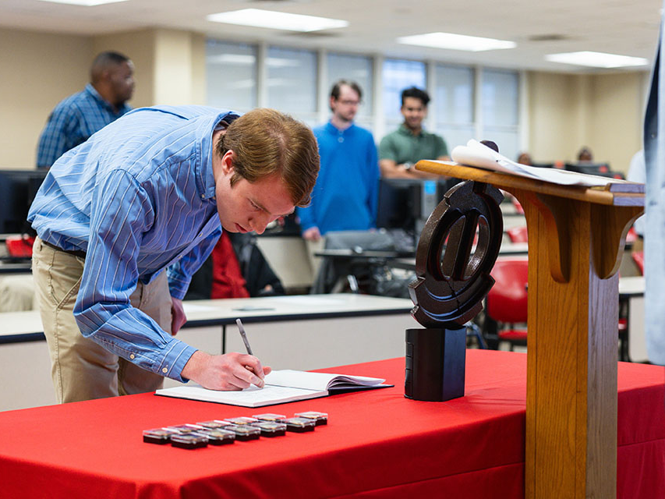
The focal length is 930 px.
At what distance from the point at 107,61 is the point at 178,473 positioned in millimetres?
4234

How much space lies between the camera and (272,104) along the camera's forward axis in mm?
12442

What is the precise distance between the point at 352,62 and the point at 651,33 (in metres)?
4.01

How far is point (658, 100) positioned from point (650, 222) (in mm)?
169

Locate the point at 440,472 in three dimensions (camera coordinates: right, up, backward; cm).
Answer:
(17, -34, -144)

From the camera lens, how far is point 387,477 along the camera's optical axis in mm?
1356

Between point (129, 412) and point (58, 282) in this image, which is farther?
point (58, 282)

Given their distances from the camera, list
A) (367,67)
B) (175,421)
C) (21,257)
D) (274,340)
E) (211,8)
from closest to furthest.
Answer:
(175,421) < (274,340) < (21,257) < (211,8) < (367,67)

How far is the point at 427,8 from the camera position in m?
9.86

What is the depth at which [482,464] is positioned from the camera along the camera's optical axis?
60.2 inches

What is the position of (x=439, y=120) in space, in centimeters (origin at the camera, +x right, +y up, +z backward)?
(163, 197, -1415)

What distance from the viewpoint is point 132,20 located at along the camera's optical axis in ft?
35.0

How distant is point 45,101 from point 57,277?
10.5 metres

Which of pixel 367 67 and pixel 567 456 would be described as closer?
pixel 567 456

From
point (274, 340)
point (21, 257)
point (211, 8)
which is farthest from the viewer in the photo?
point (211, 8)

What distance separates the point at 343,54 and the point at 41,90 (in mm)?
4093

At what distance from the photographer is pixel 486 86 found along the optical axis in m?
14.6

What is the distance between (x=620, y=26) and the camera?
10.9 m

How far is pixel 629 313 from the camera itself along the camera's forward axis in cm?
437

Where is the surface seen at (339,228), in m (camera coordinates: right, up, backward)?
(0.05, 0.14, -6.36)

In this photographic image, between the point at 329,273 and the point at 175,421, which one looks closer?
the point at 175,421

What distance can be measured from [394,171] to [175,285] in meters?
4.82

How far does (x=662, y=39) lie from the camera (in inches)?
46.4
